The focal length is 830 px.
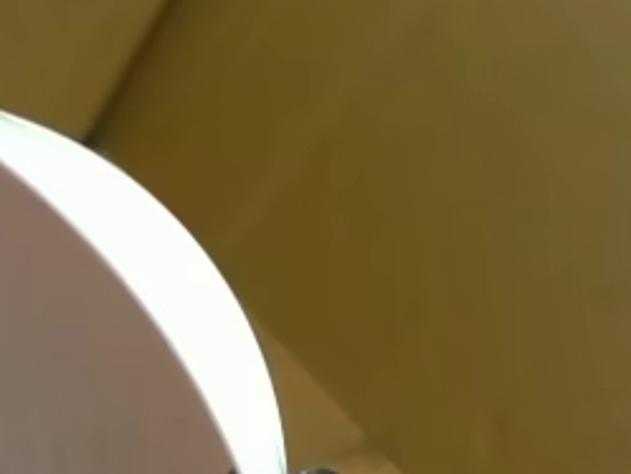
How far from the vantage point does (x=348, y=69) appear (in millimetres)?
669

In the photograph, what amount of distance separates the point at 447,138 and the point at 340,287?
156 mm

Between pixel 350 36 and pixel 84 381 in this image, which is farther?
pixel 350 36

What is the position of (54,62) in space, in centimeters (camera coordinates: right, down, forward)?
(-21.2, -14.2, 65.4)

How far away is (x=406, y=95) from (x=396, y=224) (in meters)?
0.104

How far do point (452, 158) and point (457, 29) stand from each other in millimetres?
99

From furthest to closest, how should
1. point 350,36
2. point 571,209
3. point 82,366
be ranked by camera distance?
point 350,36 > point 571,209 > point 82,366

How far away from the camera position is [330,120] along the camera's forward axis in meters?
0.682

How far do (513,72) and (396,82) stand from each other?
0.299ft

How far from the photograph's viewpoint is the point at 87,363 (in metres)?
0.136

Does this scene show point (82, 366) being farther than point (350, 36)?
No

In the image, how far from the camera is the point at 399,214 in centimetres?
66.9

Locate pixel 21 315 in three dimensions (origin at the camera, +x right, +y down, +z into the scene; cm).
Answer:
(-4.9, 1.3, 13.6)

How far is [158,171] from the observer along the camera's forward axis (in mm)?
762

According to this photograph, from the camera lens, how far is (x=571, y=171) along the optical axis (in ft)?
1.991

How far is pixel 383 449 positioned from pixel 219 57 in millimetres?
368

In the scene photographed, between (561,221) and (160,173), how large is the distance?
360mm

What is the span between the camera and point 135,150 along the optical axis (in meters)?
0.770

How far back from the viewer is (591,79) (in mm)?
592

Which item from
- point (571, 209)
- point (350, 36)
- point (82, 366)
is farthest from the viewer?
point (350, 36)

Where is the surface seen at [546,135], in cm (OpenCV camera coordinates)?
(16.9, -7.5, 61.0)

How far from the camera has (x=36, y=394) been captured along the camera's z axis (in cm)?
14.1
